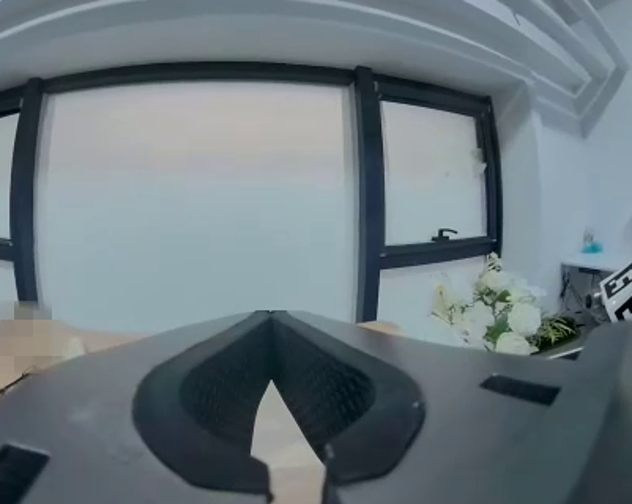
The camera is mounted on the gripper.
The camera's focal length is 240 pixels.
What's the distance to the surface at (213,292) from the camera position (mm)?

The surface at (213,292) has a depth from the camera of 972 millimetres.

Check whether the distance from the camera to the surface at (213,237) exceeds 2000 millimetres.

no

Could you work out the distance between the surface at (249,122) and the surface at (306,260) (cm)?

Going straight from the surface at (249,122) to the surface at (306,260) covers 66.1 centimetres.

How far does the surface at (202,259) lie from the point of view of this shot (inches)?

The estimated depth of the surface at (202,259) from the camera is 36.7 inches.

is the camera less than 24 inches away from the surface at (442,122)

no

